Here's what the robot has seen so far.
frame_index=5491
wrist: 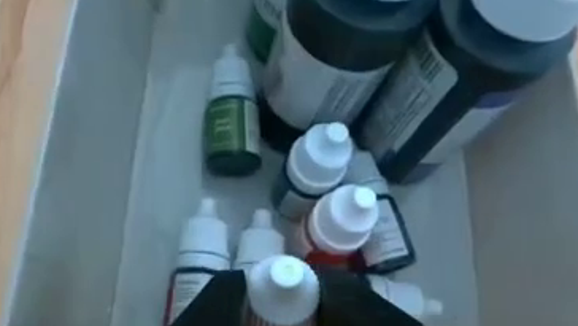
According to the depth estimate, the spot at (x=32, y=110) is 0.18 m from the camera.
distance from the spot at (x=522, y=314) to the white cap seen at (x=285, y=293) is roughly 0.10 m
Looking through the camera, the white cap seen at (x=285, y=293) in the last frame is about 0.09 m away.
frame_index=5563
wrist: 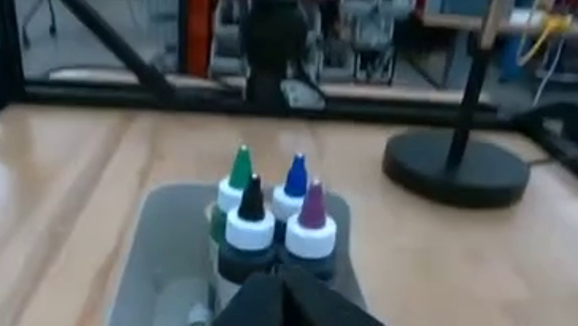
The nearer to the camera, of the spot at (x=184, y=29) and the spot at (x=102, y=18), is the spot at (x=102, y=18).
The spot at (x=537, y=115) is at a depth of 0.75 m.
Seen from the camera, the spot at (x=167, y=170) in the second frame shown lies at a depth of 0.55 m.
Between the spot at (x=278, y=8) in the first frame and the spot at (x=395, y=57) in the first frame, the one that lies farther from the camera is the spot at (x=278, y=8) in the first frame.
